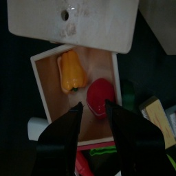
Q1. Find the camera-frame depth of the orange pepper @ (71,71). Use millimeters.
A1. 197

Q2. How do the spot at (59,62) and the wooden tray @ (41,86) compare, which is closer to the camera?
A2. wooden tray @ (41,86)

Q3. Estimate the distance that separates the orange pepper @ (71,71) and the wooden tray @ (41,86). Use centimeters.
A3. 5.8

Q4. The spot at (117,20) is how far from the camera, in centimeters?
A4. 11.9

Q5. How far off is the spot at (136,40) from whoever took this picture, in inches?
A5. 8.2

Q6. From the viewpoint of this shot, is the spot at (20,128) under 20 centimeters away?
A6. nope

